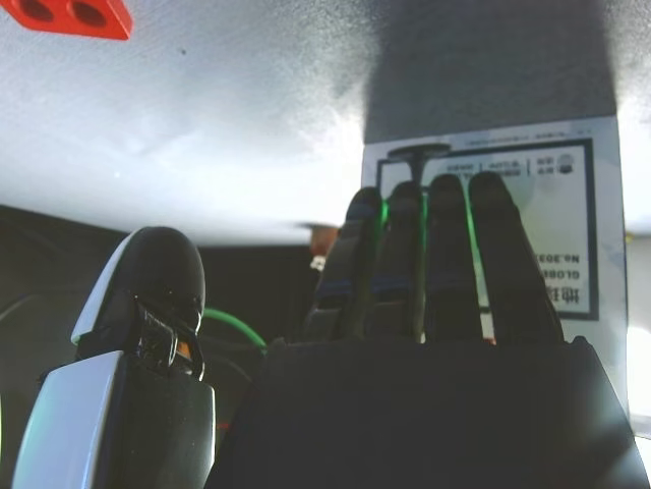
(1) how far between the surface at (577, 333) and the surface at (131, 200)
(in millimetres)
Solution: 413
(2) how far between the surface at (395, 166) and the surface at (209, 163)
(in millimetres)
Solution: 143
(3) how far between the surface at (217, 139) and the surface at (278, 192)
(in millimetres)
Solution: 92
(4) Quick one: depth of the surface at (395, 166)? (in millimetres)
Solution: 179
